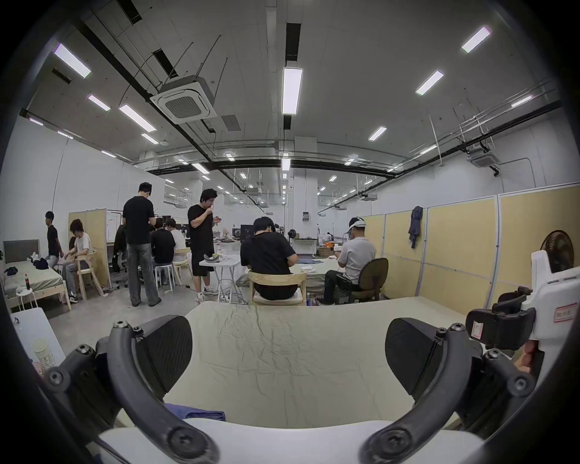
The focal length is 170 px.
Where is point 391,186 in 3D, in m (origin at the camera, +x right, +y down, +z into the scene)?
(5.128, -2.370, 7.553)

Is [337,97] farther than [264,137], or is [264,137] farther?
[264,137]

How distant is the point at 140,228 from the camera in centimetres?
167.9

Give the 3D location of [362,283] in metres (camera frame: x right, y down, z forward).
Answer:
(0.774, 0.537, 1.683)

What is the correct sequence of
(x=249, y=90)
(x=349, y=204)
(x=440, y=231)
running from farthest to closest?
(x=349, y=204) → (x=249, y=90) → (x=440, y=231)

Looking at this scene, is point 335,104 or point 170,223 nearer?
point 170,223

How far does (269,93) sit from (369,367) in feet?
19.52

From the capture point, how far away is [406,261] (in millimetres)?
1986

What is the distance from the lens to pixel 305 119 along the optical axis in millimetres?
5525

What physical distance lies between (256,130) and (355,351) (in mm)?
7439

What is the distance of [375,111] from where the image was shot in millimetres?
4389

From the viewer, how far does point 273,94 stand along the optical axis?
4056 millimetres

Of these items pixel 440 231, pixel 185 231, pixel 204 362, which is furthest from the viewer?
pixel 185 231

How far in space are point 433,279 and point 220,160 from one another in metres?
7.64

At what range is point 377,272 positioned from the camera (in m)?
1.68

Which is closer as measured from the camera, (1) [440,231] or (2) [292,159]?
(1) [440,231]

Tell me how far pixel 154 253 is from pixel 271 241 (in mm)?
2357

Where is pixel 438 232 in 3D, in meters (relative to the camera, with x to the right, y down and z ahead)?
(1.647, -0.002, 1.451)

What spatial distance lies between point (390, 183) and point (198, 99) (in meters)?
8.72

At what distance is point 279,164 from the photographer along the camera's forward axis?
6.22 meters

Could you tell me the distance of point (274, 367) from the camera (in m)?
0.60

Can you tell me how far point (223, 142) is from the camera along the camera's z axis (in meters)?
6.68

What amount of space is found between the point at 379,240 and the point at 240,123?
6.23 m
